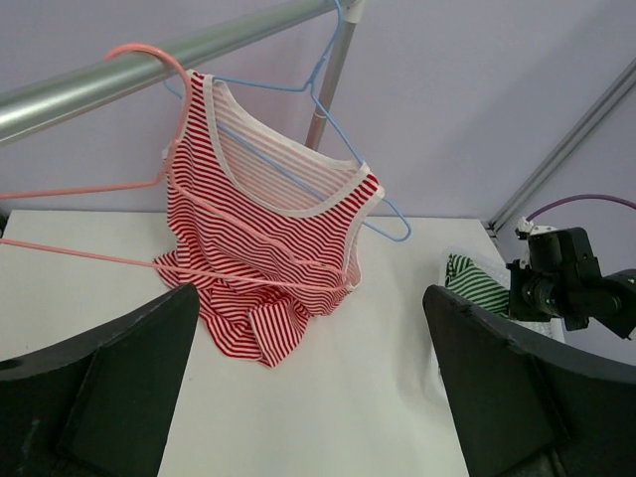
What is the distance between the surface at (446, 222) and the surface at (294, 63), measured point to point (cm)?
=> approx. 62.8 cm
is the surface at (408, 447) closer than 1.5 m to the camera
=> yes
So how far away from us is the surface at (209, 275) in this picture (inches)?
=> approx. 27.1 in
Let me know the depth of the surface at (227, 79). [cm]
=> approx. 60.2 cm
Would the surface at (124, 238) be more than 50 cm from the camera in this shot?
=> yes
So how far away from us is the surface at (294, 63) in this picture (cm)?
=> approx. 62.3 cm
